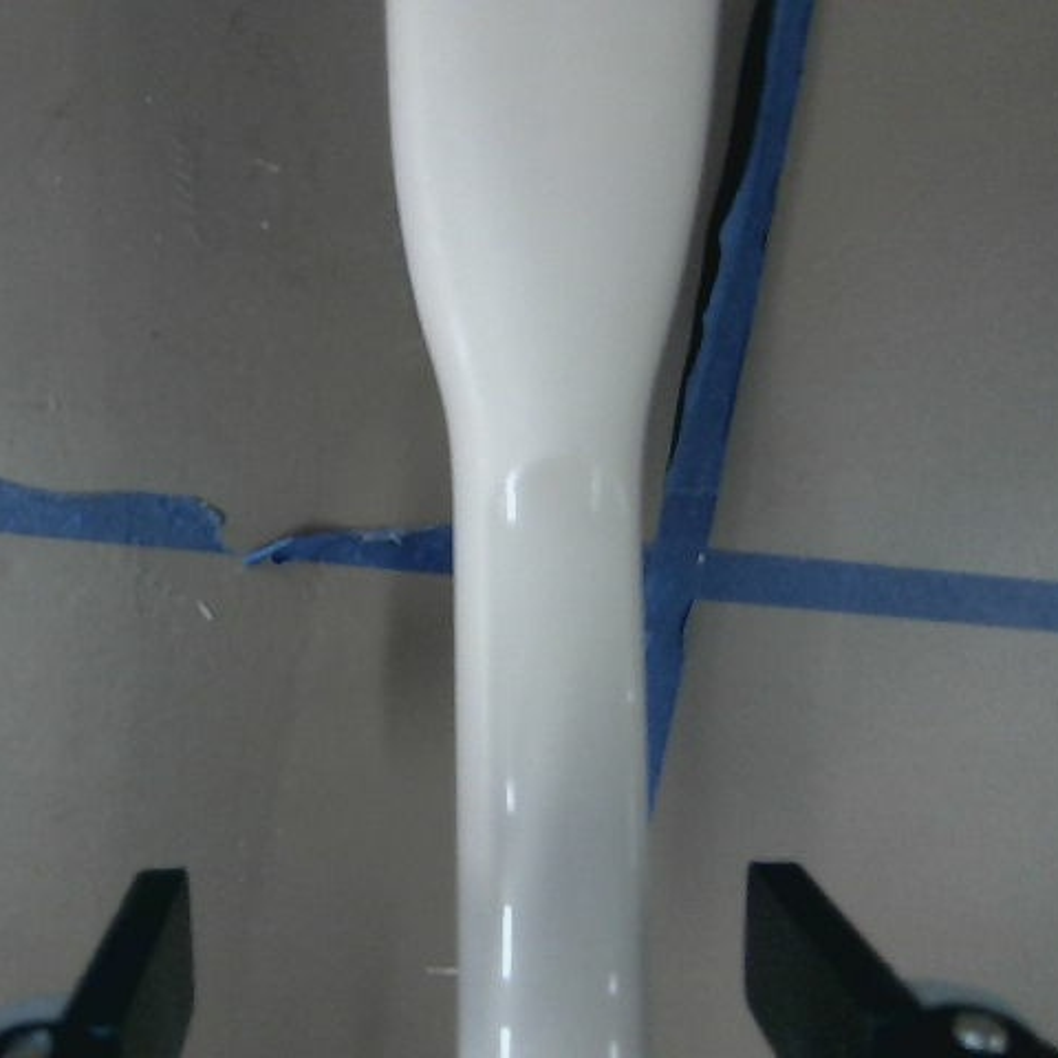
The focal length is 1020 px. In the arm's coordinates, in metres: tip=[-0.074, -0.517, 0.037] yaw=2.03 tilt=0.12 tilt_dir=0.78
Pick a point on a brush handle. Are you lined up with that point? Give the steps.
Brush handle: at (547, 120)
Going straight down, the gripper lands at: (441, 787)
Error right in the picture ≈ 0.006 m
Error up in the picture ≈ 0.112 m
Picture right, in the arm's axes = (cos(yaw), sin(yaw)) = (cos(2.03), sin(2.03)) = (-0.443, 0.896)
Picture up, in the arm's axes = (-sin(yaw), cos(yaw)) = (-0.896, -0.443)
Move = error right * picture right + error up * picture up = 0.006 * (-0.443, 0.896) + 0.112 * (-0.896, -0.443) = (-0.103, -0.044) m
Target = tip + move = (-0.074, -0.517) + (-0.103, -0.044) = (-0.177, -0.561) m
Length of the move = sqrt((-0.103)^2 + (-0.044)^2) = 0.112 m
Lined up (within 0.02 m)? 0.112 >= 0.02, so no
